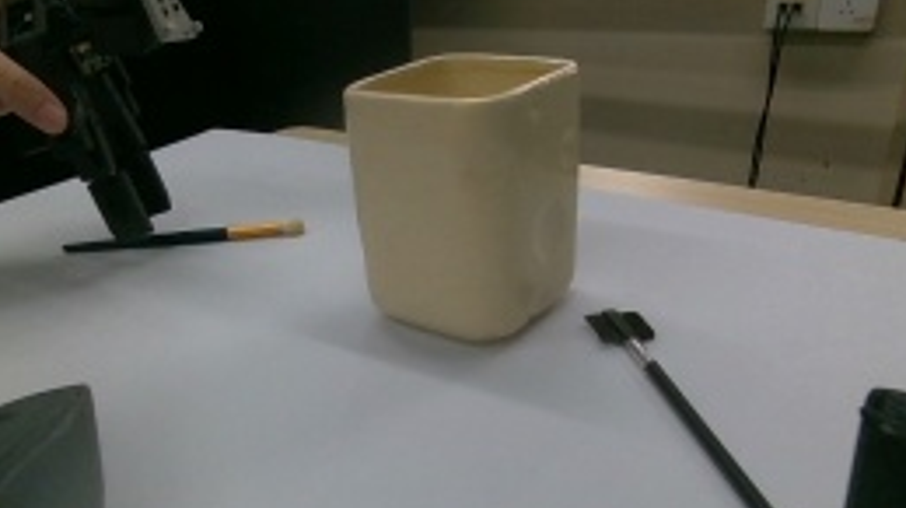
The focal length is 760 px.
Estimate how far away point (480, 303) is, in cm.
33.0
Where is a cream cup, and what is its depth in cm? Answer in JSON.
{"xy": [466, 194], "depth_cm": 30.4}
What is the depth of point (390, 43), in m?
1.411
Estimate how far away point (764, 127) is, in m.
1.388
